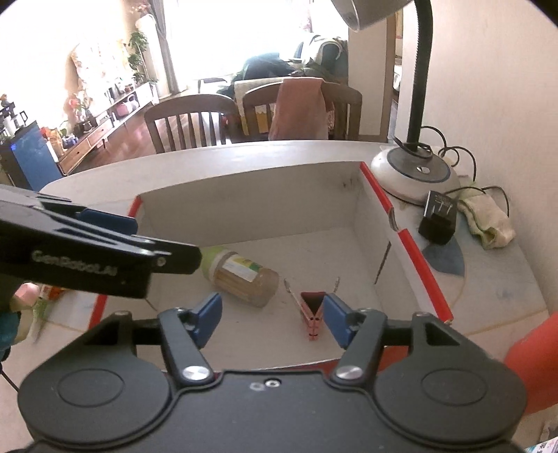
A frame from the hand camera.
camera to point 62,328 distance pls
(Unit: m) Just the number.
0.28
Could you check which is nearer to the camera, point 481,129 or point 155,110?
point 481,129
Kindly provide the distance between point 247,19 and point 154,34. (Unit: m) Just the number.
1.63
